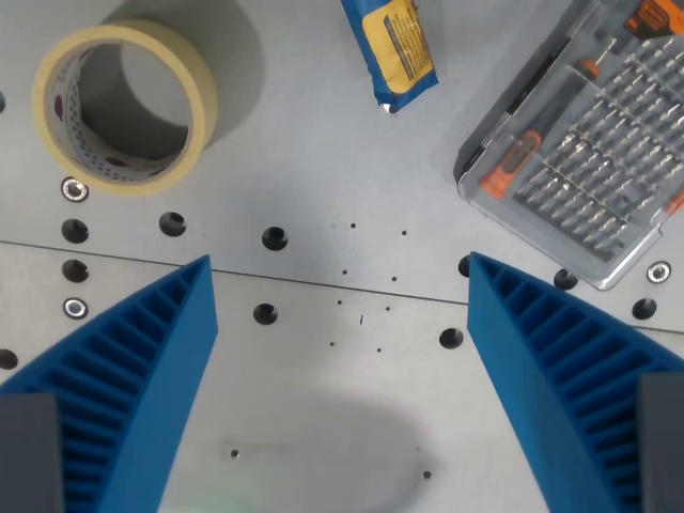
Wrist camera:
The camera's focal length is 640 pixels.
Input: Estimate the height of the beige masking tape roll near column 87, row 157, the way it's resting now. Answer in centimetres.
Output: 5.2 cm
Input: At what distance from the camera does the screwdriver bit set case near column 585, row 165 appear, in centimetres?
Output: 41.0 cm
